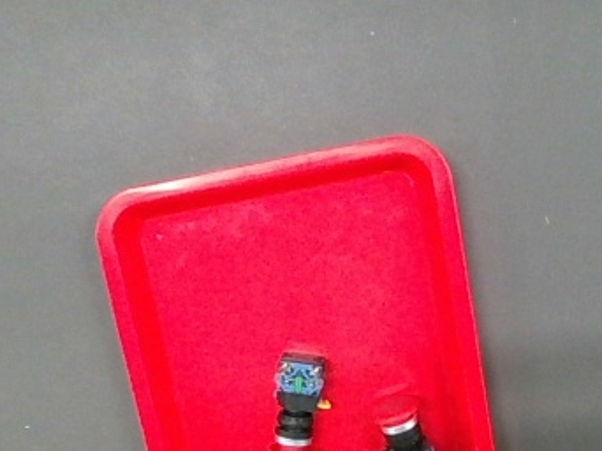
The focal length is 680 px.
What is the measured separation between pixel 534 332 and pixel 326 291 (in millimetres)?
164

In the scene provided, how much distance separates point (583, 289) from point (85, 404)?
406mm

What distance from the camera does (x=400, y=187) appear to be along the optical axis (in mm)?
517

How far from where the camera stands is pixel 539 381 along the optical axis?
0.516m

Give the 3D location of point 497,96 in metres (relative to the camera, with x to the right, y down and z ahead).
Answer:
(0.144, -0.094, 0.508)

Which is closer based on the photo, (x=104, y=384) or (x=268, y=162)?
(x=268, y=162)

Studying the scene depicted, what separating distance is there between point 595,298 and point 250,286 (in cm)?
26.5

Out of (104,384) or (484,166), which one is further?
(104,384)

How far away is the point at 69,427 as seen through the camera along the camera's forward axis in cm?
55.5

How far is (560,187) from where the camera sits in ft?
1.663

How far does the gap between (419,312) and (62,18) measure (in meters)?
0.348

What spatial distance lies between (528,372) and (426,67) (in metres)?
0.244

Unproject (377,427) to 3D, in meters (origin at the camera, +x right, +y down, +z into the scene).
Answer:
(0.061, 0.161, 0.529)

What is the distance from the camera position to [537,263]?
511 millimetres

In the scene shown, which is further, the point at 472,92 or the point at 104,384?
the point at 104,384

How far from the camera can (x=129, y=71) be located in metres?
0.534

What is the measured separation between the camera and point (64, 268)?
548 millimetres

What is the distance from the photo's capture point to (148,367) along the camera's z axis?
52.2 centimetres

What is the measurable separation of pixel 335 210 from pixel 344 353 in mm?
111

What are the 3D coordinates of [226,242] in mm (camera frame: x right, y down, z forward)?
(-57, 14, 532)

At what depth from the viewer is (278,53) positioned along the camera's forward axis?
1.714ft
